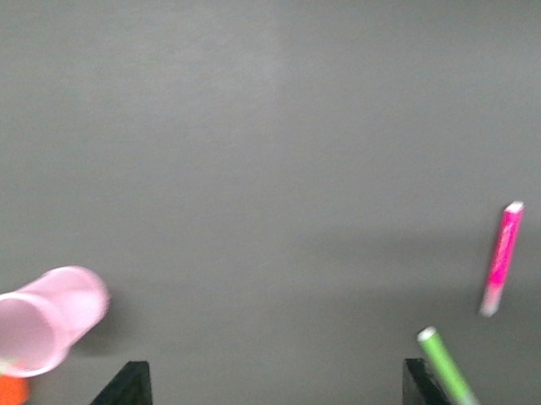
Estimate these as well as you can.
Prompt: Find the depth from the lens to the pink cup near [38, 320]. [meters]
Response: 0.512 meters

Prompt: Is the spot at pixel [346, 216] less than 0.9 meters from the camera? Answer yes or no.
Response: Yes

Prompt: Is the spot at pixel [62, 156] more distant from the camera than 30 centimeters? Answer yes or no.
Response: Yes

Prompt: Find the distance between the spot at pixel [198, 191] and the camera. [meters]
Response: 0.511 meters

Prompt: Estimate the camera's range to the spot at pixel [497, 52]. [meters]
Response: 0.457 meters

